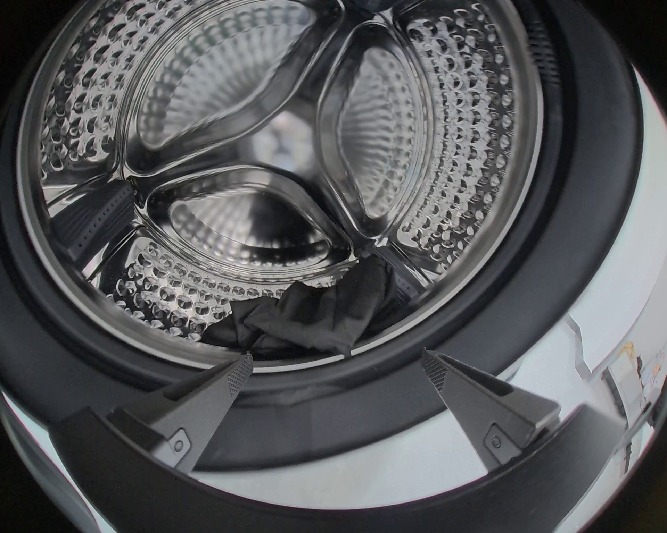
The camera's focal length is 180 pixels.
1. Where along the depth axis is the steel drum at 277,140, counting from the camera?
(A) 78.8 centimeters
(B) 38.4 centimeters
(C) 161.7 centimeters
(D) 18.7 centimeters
D
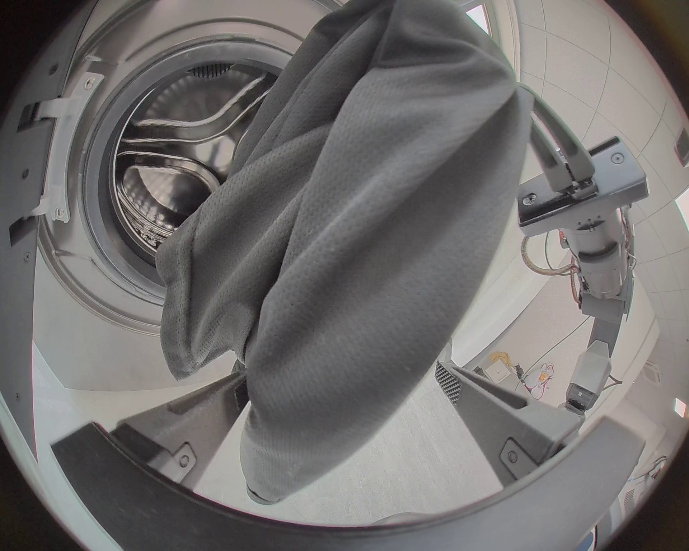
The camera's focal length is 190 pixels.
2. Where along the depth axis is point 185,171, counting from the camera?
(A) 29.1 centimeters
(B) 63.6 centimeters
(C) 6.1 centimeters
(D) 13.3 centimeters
A
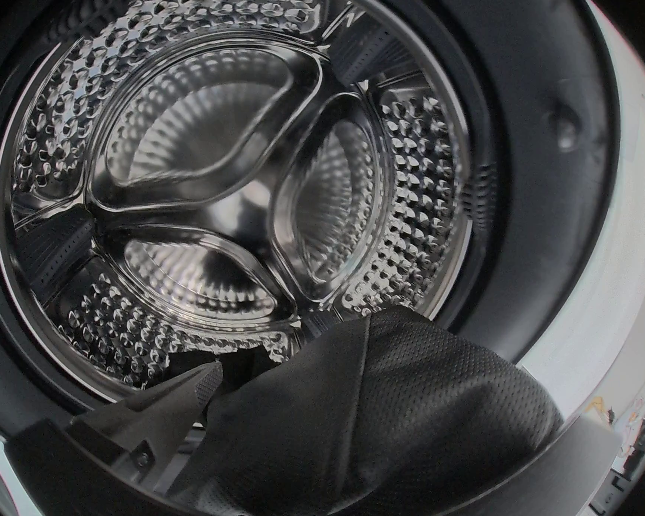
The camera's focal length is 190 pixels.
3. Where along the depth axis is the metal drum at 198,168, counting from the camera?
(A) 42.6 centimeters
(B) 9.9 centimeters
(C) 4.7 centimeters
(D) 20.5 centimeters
D
